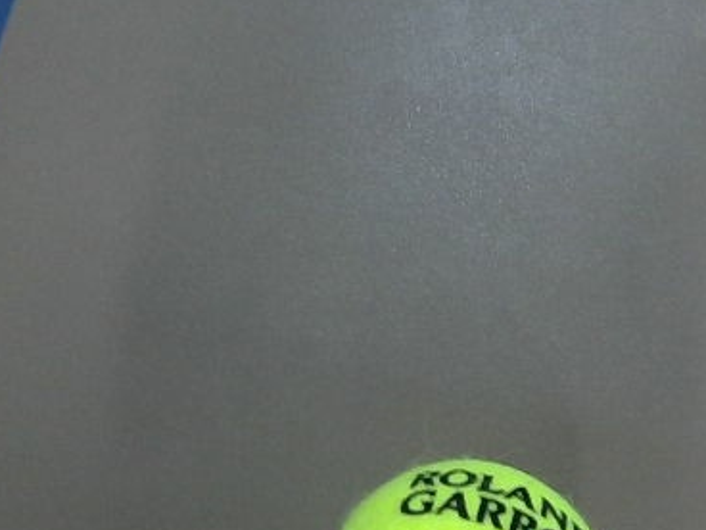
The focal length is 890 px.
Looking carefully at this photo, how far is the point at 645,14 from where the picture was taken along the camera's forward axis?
27.0 centimetres

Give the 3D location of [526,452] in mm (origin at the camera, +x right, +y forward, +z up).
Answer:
(48, 242, -52)

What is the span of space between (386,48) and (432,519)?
0.143 meters

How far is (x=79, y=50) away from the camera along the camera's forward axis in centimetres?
26.3

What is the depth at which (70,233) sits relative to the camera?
25.2 cm

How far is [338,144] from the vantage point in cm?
25.9

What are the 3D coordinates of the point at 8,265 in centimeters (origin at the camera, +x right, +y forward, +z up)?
(-9.3, 25.0, 0.0)

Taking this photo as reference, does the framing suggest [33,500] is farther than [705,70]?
No

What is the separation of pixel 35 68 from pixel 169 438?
4.40 inches

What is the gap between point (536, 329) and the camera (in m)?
0.250

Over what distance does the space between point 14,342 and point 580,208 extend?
16.2 centimetres

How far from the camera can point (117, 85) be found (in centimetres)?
26.1

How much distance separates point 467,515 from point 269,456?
0.073m

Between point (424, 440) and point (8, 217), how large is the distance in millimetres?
130

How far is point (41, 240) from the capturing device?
25.2cm

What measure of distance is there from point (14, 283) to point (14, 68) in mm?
62

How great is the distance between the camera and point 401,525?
190mm

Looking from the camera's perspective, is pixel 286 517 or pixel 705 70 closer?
pixel 286 517

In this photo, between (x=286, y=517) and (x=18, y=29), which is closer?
(x=286, y=517)

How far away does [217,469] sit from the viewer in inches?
9.48

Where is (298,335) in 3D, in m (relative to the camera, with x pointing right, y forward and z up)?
(-0.015, 0.248, -0.020)
